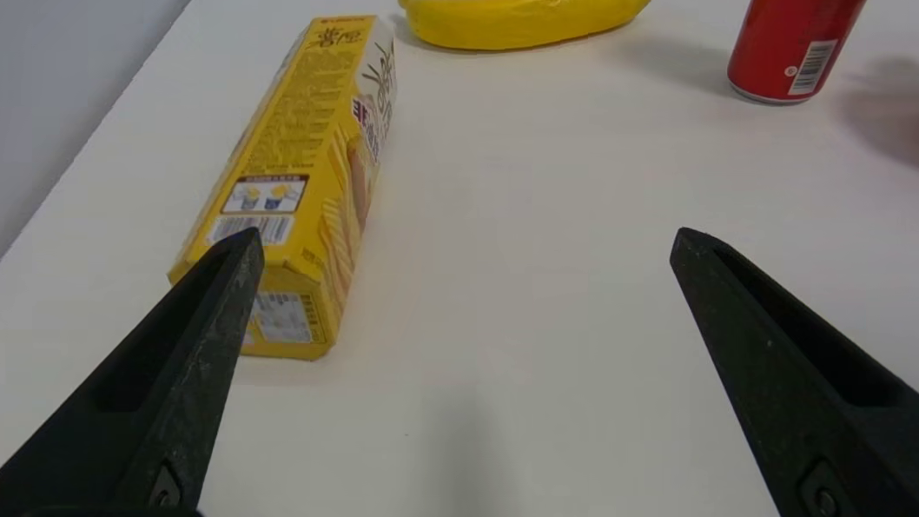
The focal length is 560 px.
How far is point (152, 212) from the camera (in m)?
0.329
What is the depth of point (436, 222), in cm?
29.9
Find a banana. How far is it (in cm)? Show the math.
Location: (526, 13)
Edges: (408, 23), (643, 9)
Apparent size = sqrt((643 - 408)^2 + (23 - 9)^2) = 235 px
Physical size ≈ 18.1 cm
Depth = focal length * physical size / apparent size = 560 * 18.1 / 235 = 43.1 cm
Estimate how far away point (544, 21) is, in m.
0.409
